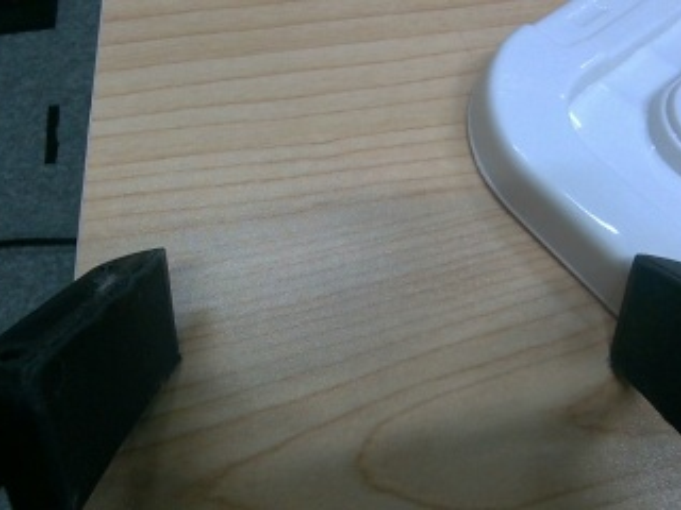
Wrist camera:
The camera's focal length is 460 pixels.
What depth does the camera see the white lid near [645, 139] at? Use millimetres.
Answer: Approximately 113 mm.
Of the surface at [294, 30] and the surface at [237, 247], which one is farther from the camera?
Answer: The surface at [294, 30].
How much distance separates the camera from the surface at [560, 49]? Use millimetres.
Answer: Approximately 118 mm.
